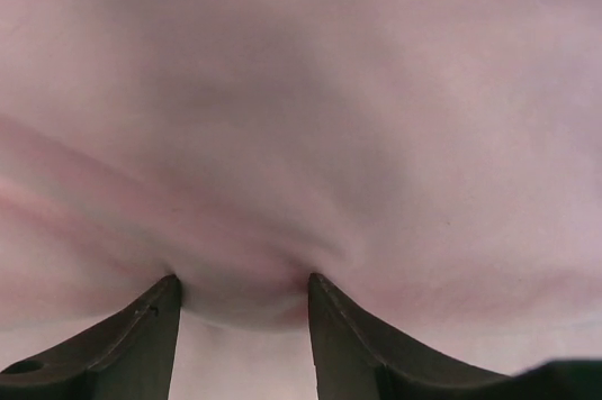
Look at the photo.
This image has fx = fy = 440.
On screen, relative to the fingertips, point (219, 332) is lower.
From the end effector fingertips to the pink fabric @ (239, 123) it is 53 millimeters.
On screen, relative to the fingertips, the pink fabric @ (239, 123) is higher.
